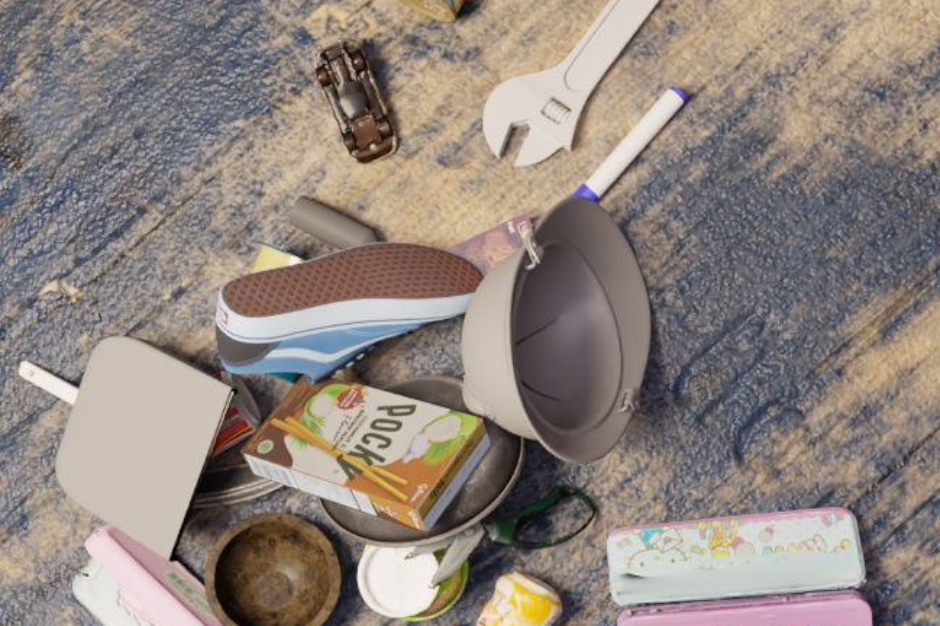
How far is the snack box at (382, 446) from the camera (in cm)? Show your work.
Edge pixels: (269, 416), (467, 479)
Physical size across the line of sight ≈ 17.3 cm
Apparent size = √((467 − 269)² + (479 − 416)²) = 208 px
Focal length ≈ 1330 px
Depth = focal length × physical size ÷ apparent size = 1330 × 17.3 ÷ 208 = 110.6 cm
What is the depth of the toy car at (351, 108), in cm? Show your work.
Edge pixels: (331, 44), (379, 158)
Physical size across the line of sight ≈ 11.3 cm
Apparent size = √((379 − 331)² + (158 − 44)²) = 124 px
Depth = focal length × physical size ÷ apparent size = 1330 × 11.3 ÷ 124 = 121.2 cm
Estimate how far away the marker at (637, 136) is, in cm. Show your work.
Edge pixels: (681, 90), (585, 198)
Physical size across the line of sight ≈ 12.9 cm
Apparent size = √((681 − 585)² + (198 − 90)²) = 144 px
Depth = focal length × physical size ÷ apparent size = 1330 × 12.9 ÷ 144 = 119.1 cm
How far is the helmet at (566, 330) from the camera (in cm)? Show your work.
Edge pixels: (571, 196), (571, 463)
Physical size across the line of sight ≈ 22.4 cm
Apparent size = 463 − 196 = 267 px
Depth = focal length × physical size ÷ apparent size = 1330 × 22.4 ÷ 267 = 111.6 cm
